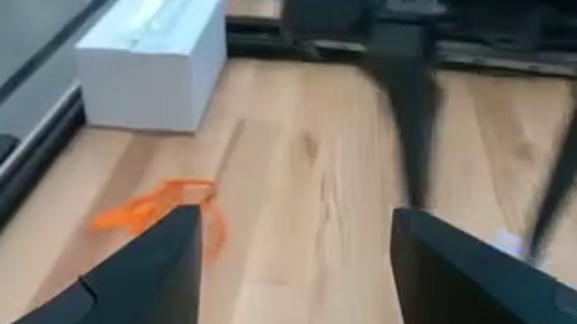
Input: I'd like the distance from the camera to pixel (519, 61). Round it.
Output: It's roughly 24 centimeters from the lens.
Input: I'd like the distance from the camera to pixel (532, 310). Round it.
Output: It's roughly 7 centimeters from the lens.
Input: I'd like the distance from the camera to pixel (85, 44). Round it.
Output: It's roughly 49 centimeters from the lens.
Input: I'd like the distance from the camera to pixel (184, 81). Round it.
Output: It's roughly 50 centimeters from the lens.
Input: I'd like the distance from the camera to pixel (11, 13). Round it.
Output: It's roughly 254 centimeters from the lens.
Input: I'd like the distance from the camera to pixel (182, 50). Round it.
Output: It's roughly 49 centimeters from the lens.
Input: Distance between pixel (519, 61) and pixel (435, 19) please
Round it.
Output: ~4 centimeters
